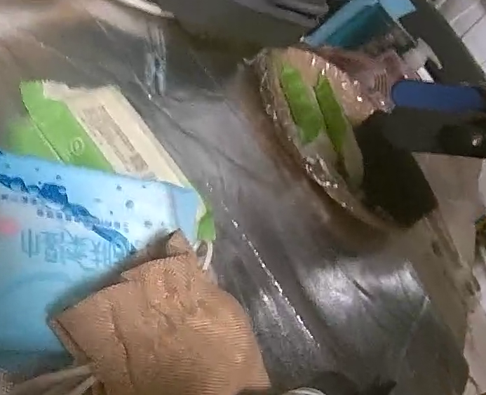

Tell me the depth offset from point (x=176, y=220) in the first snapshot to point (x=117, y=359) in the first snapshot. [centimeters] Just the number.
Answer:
-6.7
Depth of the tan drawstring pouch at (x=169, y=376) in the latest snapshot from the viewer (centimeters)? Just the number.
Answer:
16.7
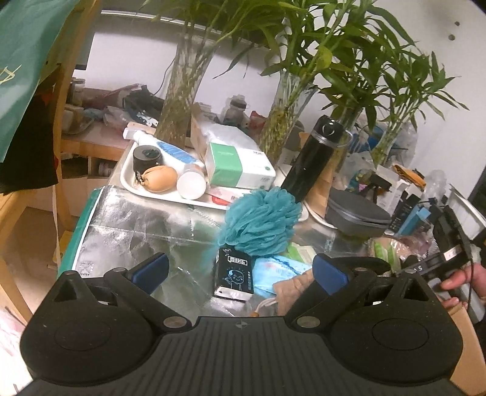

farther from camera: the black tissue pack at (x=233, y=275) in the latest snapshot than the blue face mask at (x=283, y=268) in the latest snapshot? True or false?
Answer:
false
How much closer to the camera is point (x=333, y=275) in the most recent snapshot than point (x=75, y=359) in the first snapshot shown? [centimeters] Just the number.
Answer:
4.6
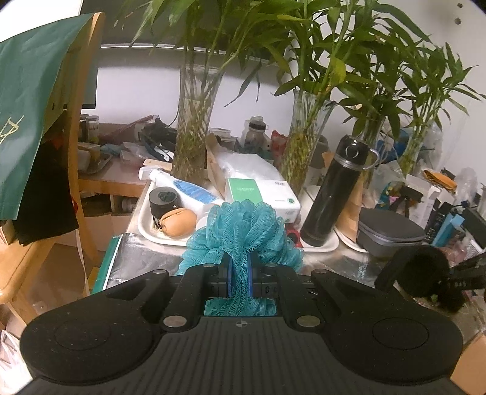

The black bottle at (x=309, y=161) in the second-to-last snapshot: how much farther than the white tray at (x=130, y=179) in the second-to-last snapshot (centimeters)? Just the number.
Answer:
6.1
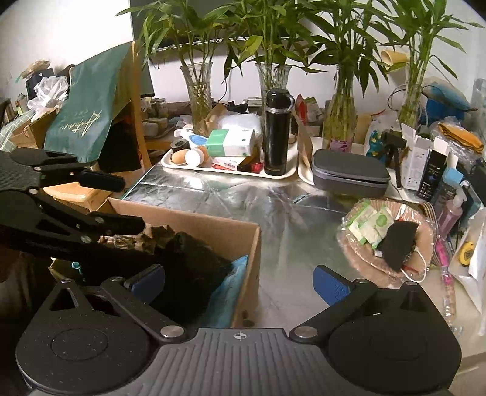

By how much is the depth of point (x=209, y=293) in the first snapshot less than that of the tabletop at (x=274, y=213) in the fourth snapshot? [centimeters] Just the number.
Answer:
34.0
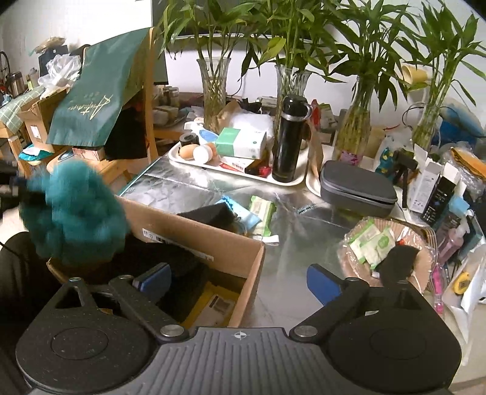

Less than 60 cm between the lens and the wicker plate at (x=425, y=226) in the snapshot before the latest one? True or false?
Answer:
true
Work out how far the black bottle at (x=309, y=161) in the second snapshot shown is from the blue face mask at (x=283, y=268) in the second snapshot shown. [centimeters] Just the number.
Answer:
22.9
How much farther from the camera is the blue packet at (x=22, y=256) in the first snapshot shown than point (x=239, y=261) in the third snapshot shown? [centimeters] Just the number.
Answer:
3.7
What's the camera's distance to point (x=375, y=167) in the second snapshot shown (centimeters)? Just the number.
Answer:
70.6
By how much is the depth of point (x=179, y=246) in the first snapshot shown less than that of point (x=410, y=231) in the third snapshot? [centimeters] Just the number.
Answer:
25.4
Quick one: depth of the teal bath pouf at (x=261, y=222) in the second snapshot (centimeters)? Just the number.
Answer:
31.2
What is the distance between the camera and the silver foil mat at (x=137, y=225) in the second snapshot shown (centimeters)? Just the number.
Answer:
32.8
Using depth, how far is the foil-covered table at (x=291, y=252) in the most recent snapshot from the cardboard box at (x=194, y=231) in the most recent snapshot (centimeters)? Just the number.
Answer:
24.3
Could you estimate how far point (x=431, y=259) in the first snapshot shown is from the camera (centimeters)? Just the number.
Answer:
60.9
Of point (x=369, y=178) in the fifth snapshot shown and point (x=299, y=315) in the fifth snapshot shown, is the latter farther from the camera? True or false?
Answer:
false
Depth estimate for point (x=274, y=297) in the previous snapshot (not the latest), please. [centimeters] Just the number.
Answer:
38.2
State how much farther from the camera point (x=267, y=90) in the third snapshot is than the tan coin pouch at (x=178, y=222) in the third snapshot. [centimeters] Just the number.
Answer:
52.4
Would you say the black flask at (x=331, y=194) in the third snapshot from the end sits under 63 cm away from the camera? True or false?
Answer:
true
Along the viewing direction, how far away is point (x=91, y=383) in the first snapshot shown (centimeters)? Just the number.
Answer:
14.9
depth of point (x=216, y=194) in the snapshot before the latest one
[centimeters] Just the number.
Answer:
59.6
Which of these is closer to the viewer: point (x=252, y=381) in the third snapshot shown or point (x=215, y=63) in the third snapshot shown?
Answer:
point (x=252, y=381) in the third snapshot shown
